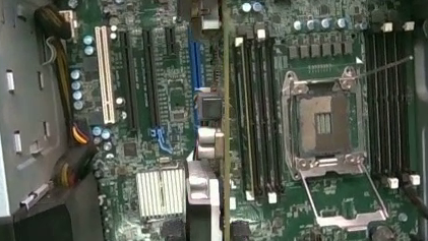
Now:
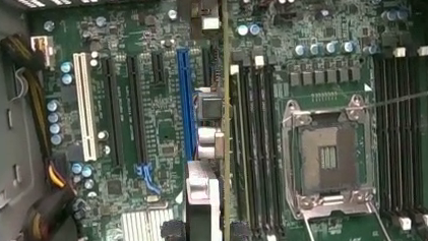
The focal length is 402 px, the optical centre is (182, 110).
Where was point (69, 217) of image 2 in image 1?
[90, 173]
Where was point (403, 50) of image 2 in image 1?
[390, 25]
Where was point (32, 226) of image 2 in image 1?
[60, 174]
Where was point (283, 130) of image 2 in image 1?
[282, 98]
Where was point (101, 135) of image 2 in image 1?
[119, 101]
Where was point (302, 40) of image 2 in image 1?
[300, 17]
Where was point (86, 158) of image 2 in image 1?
[106, 121]
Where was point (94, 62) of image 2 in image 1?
[113, 35]
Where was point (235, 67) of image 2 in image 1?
[239, 39]
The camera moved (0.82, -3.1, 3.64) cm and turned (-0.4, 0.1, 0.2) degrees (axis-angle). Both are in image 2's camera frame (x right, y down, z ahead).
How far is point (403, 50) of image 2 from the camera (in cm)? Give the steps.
Match in image 1: (390, 25)
Lens distortion: small
With the camera's turn undone = (390, 25) rotated by (0.4, -0.1, -0.2) degrees = (389, 21)
Disparity in y = 21 - 50 = -29 px
Pixels from centre = 21 - 110 = -89 px
Depth = (focal length * move down - pixels from centre * move ahead) / disparity = (402 * (-3.1) - (-89) * 3.64) / (-29) = (-1246.2 - (-323.96)) / (-29) = -922.24 / (-29) = 31.8 cm
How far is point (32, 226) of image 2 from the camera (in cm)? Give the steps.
Match in image 1: (60, 174)
Lens distortion: small
With the camera's turn undone = (60, 174) rotated by (0.4, -0.1, -0.2) degrees = (60, 172)
Disparity in y = 172 - 226 = -54 px
Pixels from centre = 172 - 110 = 62 px
Depth = (focal length * move down - pixels from centre * move ahead) / disparity = (402 * (-3.1) - 62 * 3.64) / (-54) = (-1246.2 - 225.68) / (-54) = -1471.88 / (-54) = 27.3 cm
